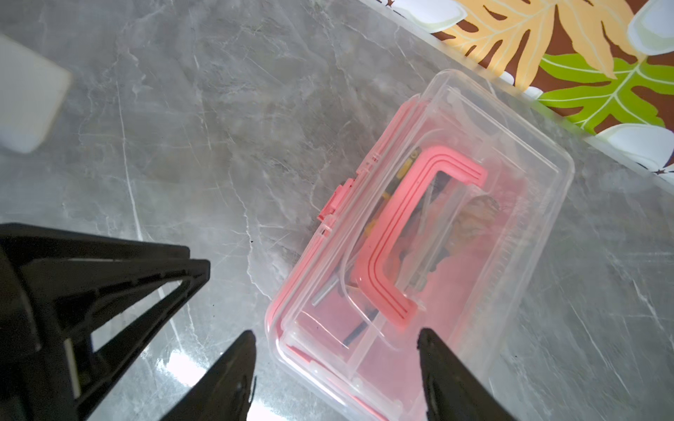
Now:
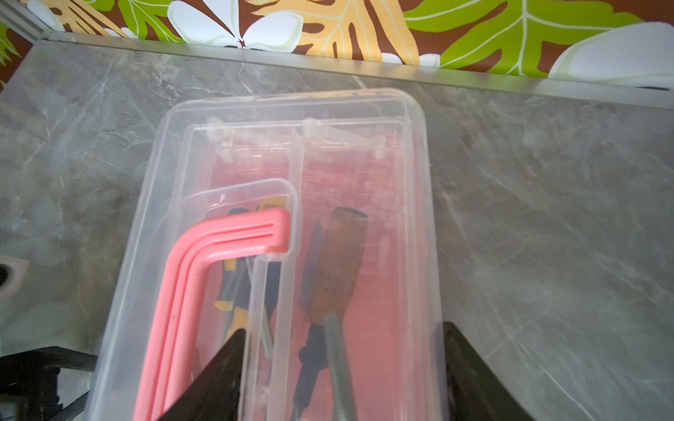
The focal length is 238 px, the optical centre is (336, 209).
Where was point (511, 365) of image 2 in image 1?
[555, 296]
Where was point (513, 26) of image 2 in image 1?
[602, 97]
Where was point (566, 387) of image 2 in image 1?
[578, 312]
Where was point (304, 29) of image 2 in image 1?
[459, 24]
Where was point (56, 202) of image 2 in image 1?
[191, 81]
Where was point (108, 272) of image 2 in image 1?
[262, 169]
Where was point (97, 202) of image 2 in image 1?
[245, 99]
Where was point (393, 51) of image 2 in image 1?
[514, 73]
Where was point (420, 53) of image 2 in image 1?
[531, 84]
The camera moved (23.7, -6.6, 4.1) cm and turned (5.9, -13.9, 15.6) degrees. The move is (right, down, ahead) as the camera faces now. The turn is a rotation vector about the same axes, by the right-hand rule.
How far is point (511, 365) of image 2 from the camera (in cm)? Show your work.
Match in image 1: (555, 296)
Lens distortion: small, but non-square pixels can throw off triangulation
Depth by eye ~ 17.9 cm
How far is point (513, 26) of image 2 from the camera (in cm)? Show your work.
Match in image 1: (602, 97)
Lens distortion: small, but non-square pixels can throw off triangulation
Depth by eye ~ 22.3 cm
